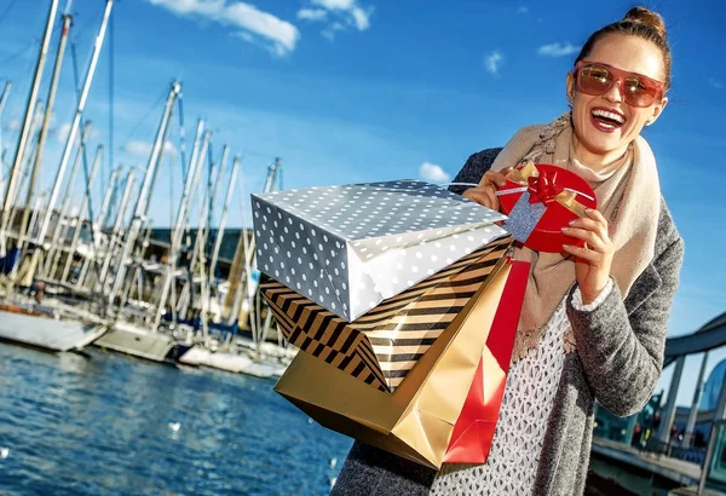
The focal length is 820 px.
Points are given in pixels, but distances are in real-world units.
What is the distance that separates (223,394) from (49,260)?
50.6 ft

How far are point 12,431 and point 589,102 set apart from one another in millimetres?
16196

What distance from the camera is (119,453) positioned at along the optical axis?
16453 millimetres

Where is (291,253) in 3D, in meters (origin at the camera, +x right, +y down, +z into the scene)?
(-0.14, 0.01, 1.57)

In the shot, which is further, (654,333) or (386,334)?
(654,333)

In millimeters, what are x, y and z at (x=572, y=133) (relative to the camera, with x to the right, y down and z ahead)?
(539, -293, 2104)

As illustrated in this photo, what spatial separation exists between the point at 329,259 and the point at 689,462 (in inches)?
915

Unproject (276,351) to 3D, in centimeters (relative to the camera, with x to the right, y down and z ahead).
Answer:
(-534, 638, 5059)

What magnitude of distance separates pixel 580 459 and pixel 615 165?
74 cm

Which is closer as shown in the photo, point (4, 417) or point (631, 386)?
point (631, 386)

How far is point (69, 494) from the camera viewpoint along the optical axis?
12.6m

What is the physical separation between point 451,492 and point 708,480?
10.0 metres

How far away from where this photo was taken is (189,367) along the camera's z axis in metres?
39.1

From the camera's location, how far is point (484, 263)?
1694 mm

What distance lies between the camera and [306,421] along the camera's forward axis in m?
36.2

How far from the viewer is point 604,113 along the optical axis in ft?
6.51

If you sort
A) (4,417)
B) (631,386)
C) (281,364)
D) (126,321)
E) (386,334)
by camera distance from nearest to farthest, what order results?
(386,334) → (631,386) → (4,417) → (126,321) → (281,364)

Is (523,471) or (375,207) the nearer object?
(375,207)

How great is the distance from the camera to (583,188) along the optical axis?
1844 millimetres

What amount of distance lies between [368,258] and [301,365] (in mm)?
473

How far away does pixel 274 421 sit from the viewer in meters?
31.2

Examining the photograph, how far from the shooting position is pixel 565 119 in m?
2.14

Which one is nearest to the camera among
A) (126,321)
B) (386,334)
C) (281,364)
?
(386,334)
